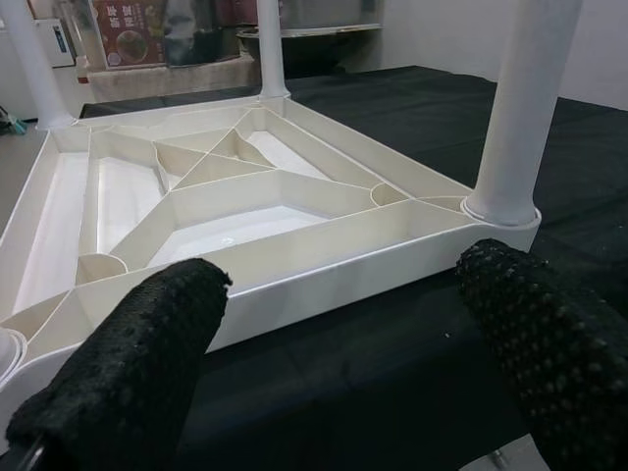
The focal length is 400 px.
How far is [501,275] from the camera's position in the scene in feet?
0.272

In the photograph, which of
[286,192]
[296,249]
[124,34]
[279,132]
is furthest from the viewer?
[124,34]

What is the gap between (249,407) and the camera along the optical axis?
0.199 meters

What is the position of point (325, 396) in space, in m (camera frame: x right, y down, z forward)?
(0.004, 0.082, 0.203)

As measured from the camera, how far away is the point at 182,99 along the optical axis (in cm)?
82.7

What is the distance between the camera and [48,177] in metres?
0.452

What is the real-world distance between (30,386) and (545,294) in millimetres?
198

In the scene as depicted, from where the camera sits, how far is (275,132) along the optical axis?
0.591 m

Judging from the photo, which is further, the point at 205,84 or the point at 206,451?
the point at 205,84

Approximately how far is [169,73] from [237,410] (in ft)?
4.454

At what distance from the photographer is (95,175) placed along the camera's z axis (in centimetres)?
45.5

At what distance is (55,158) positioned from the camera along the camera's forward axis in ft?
1.707

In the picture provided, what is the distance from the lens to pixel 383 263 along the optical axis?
0.247 meters

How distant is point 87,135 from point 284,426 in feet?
1.765

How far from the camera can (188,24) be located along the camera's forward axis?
1289 millimetres

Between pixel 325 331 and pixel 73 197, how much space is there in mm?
331

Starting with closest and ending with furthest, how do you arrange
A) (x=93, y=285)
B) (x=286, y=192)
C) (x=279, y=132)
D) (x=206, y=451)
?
(x=206, y=451) → (x=93, y=285) → (x=286, y=192) → (x=279, y=132)

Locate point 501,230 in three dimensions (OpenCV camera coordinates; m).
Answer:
(0.125, -0.003, 0.274)

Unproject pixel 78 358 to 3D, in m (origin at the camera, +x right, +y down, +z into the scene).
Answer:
(-0.036, 0.019, 0.060)

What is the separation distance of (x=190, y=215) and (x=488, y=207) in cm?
24.8

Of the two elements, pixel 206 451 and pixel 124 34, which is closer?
pixel 206 451

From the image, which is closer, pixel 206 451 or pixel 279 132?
pixel 206 451

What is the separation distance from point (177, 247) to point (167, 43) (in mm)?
1199
